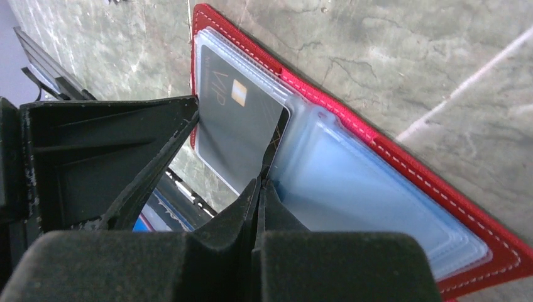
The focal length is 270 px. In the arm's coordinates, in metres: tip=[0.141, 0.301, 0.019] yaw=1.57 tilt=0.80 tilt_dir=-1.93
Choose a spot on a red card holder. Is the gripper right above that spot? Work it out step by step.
Red card holder: pixel (510, 265)
Spot straight below the gripper: (271, 176)
Offset right in the picture ~ 0.102 m
Offset up in the picture ~ 0.024 m, ignoring height (the point only appears below the landing spot because of the viewpoint)
Picture right, in the arm's axes = (cos(yaw), sin(yaw)) = (cos(1.57), sin(1.57)) = (0.001, 1.000)
Picture up, in the arm's axes = (-sin(yaw), cos(yaw)) = (-1.000, 0.001)
Move = offset right * picture right + offset up * picture up = 0.102 * (0.001, 1.000) + 0.024 * (-1.000, 0.001) = (-0.024, 0.102) m
Target = tip + move = (0.141, 0.301) + (-0.024, 0.102) = (0.117, 0.403) m
Distance to move = sqrt((-0.024)**2 + 0.102**2) = 0.105 m
Lined up (within 0.02 m)? 0.105 >= 0.02, so no
